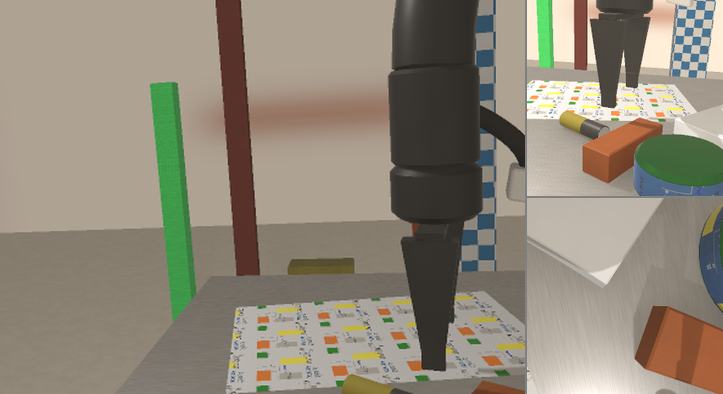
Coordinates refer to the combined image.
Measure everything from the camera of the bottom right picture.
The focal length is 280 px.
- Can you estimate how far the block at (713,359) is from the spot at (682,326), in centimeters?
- 2.4 centimeters
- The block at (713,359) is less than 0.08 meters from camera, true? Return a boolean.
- False
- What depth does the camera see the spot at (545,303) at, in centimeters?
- 15.0 centimeters
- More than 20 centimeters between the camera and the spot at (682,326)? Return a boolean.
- False
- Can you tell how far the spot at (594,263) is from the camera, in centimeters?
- 12.8 centimeters
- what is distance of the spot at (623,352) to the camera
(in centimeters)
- 15.6 centimeters
